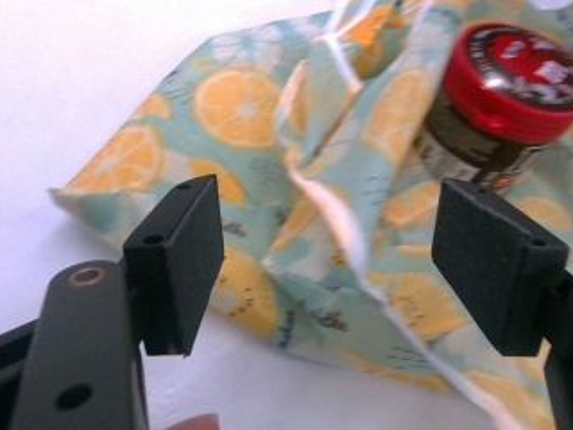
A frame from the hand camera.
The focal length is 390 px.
The point at <523, 278> — depth, in mm? Answer in JSON.
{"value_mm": 70}
Tell me how far into the scene the point at <213, 402> sits, measured from the camera. Give it in mm. Answer in JSON.
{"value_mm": 148}
Between the point at <536, 205> and the point at <484, 237>, which is further from where the shot was taken? Answer in JSON.
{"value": "point at <536, 205>"}
Give me the depth of the point at <160, 167>. Give it in mm. Answer in JSON.
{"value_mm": 171}
